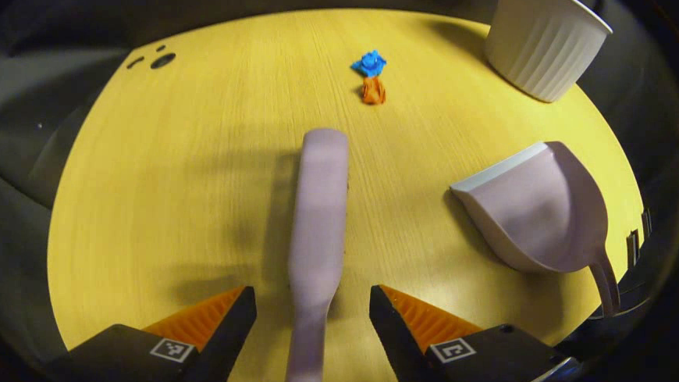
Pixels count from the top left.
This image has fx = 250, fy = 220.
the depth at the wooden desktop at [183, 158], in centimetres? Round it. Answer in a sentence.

Relative to the camera, the wooden desktop at [183, 158] sits at a depth of 23 cm.

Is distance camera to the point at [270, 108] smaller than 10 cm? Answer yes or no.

no

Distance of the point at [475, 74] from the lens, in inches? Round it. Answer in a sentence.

Measured from the camera, the point at [475, 74] is 13 in away.

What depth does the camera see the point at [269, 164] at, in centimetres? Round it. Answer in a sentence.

The z-distance from the camera to the point at [269, 164] is 23 cm.

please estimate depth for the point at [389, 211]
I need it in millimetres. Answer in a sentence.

From where the picture was taken, the point at [389, 211] is about 225 mm away.

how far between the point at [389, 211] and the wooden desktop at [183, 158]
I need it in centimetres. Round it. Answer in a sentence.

Between the point at [389, 211] and the wooden desktop at [183, 158], the distance is 22 cm.

